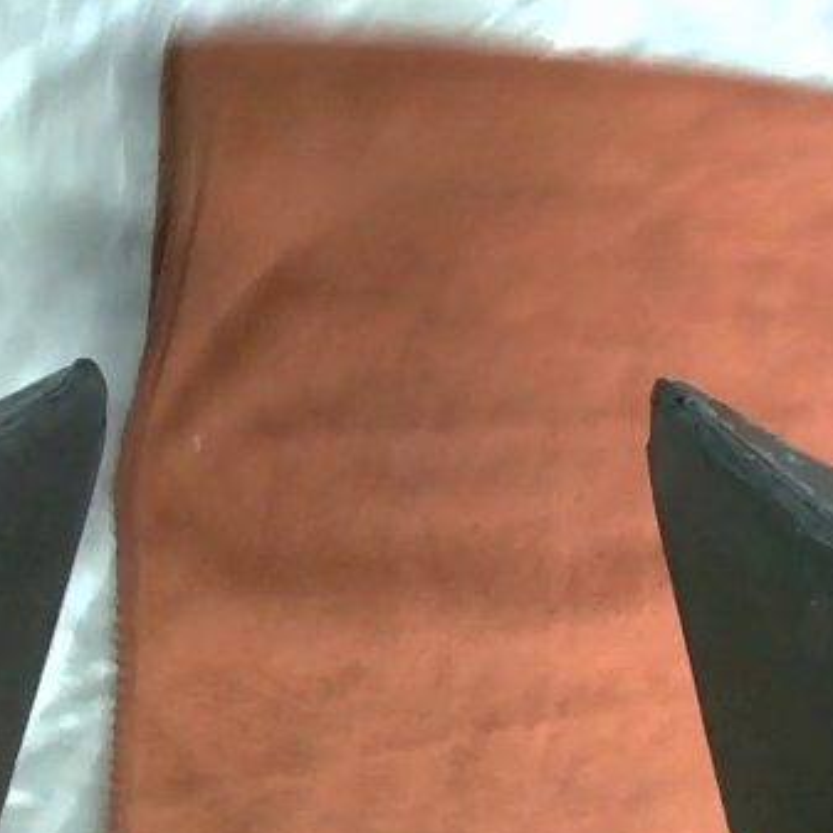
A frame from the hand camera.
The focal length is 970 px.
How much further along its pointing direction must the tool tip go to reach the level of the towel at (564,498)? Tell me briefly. About 4.9 cm.
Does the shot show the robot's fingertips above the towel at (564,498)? Yes.
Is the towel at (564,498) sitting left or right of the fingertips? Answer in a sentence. Pretty sure it's right.
